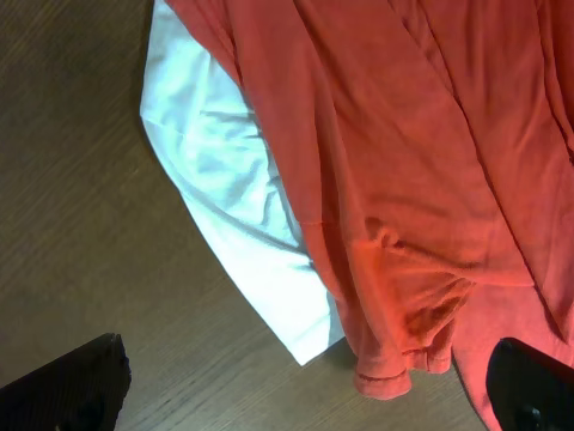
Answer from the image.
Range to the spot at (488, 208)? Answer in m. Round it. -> 0.26
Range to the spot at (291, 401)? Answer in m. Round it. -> 0.32
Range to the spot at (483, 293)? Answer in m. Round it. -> 0.27
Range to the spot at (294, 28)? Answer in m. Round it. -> 0.24
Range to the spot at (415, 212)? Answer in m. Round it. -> 0.26
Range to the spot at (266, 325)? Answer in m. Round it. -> 0.30
